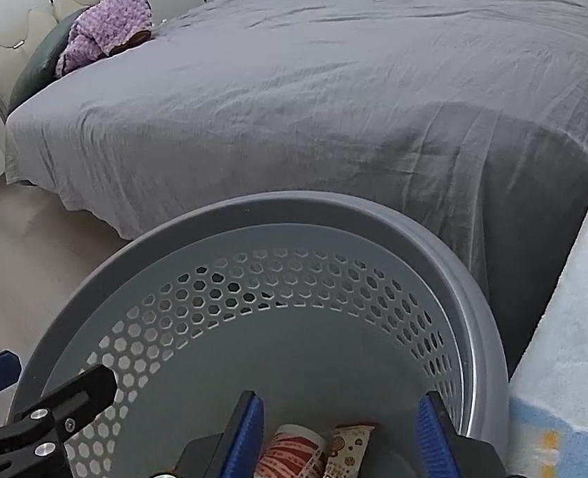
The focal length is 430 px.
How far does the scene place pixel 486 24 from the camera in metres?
0.446

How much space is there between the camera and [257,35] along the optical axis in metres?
0.674

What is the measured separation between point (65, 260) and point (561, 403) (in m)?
1.486

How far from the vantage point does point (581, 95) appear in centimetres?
29.6

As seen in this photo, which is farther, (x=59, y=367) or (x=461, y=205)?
(x=461, y=205)

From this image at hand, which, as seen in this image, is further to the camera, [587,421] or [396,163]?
[396,163]

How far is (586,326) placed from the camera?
0.162 meters

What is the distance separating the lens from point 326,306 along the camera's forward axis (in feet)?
0.971

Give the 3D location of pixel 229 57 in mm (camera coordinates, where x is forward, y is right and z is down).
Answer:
(573, -95, -261)

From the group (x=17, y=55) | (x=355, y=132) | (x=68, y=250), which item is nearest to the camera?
(x=355, y=132)

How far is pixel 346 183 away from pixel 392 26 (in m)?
0.310

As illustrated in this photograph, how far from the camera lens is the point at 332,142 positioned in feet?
1.131

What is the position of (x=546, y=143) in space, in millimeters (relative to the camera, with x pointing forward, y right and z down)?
(263, 175, -74)

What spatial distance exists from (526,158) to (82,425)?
300 mm

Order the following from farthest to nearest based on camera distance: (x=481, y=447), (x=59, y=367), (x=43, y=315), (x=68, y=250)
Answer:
(x=68, y=250)
(x=43, y=315)
(x=59, y=367)
(x=481, y=447)

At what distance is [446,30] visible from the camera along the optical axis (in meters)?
0.445

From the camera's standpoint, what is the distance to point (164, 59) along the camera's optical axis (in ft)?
2.521

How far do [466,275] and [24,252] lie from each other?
175.7 cm

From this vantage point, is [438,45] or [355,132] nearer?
[355,132]

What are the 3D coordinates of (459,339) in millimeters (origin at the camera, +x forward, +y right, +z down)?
(158, 65, 39)

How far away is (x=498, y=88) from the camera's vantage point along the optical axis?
0.989 ft

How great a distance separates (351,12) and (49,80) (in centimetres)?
131.3

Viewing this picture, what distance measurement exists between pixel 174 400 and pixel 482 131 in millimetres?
305
